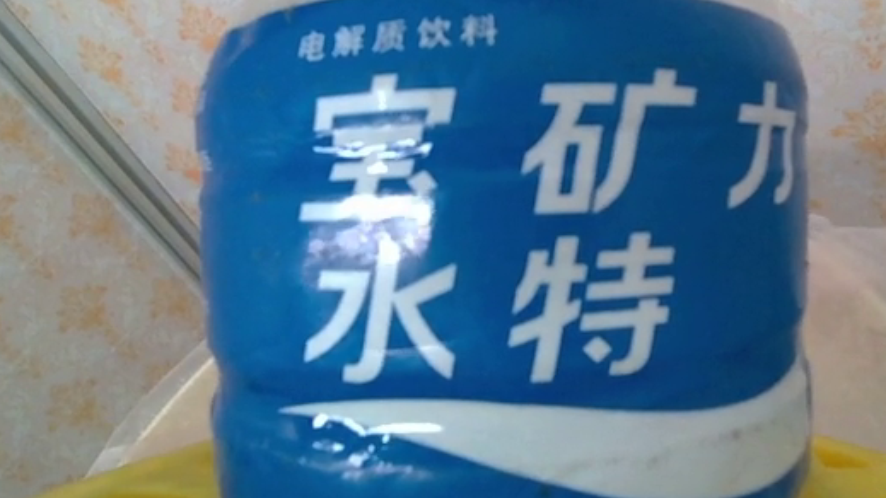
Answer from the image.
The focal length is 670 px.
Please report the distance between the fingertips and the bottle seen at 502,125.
5.7 cm.
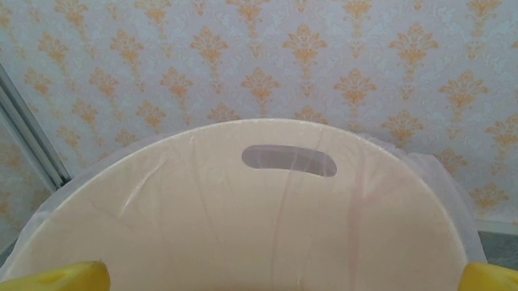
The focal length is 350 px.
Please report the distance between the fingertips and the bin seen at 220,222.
27.2 cm.
